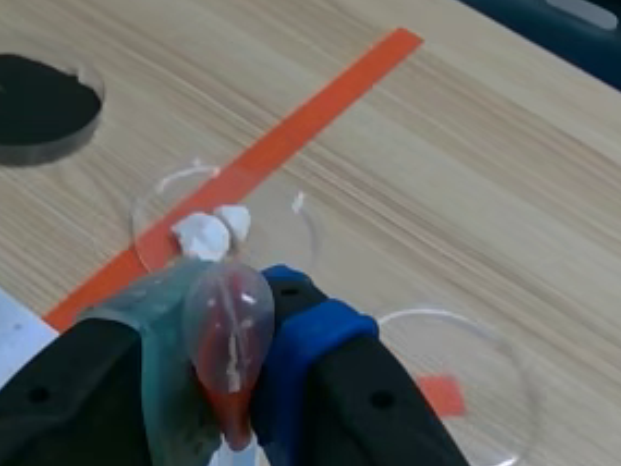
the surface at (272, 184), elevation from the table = 0.0 in.
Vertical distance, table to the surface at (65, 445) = 9.4 in.
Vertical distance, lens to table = 12.5 in.
